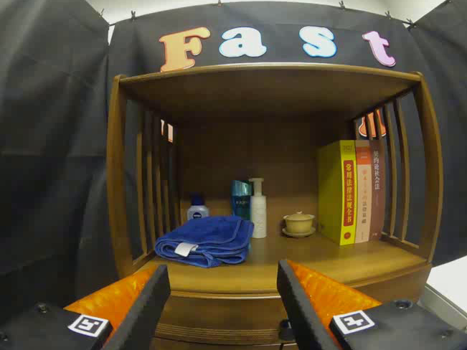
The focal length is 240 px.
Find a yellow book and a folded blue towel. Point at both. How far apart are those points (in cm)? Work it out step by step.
Yellow book: at (338, 191), depth ≈ 50.8 cm
Folded blue towel: at (206, 240), depth ≈ 43.9 cm
Difference in the image plane ≈ 32.2 cm
Depth difference = 50.8 - 43.9 = 6.9 cm
Straight-line distance = sqrt(difference in the image plane^2 + depth difference^2) = sqrt(32.2^2 + 6.9^2) = 32.9 cm
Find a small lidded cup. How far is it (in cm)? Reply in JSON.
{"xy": [298, 223], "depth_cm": 57.3}
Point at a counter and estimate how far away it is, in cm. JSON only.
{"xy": [326, 260], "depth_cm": 40.8}
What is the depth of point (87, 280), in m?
0.685
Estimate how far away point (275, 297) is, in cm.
29.4
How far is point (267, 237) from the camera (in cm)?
61.4
